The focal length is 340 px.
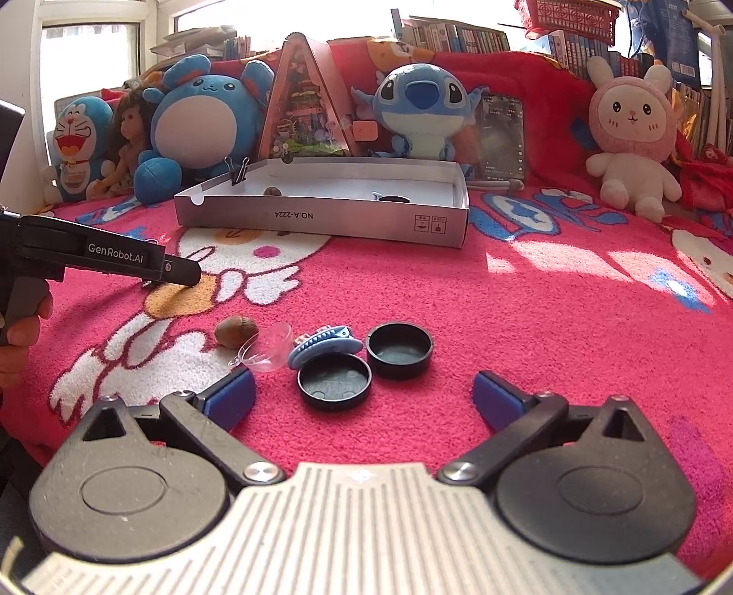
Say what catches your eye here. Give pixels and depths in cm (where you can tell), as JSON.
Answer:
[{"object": "blue comb-like clip", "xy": [323, 343], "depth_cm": 16.2}, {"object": "clear plastic cup", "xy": [268, 350]}, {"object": "brown nut", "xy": [236, 330], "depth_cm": 17.2}]

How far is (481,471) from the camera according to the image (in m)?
0.06

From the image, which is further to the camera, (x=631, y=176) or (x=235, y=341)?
(x=631, y=176)

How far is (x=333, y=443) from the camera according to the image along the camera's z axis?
126 millimetres

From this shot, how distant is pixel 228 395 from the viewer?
0.10 metres

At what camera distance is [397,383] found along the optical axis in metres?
0.15

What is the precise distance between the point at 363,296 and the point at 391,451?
116 millimetres

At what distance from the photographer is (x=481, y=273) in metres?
0.24

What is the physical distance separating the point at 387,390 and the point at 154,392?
0.12 m

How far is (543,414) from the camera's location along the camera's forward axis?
7.4cm

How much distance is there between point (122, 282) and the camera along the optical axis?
238 mm

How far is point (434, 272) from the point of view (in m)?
0.25

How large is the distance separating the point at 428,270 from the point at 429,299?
38 mm

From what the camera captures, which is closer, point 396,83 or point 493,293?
point 493,293

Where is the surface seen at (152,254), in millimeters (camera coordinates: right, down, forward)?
(-117, -21, 164)

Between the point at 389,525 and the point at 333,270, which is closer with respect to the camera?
the point at 389,525

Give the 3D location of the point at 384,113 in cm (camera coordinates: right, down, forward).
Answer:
(3.4, -26.5, 46.0)

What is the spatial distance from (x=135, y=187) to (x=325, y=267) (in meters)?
0.38
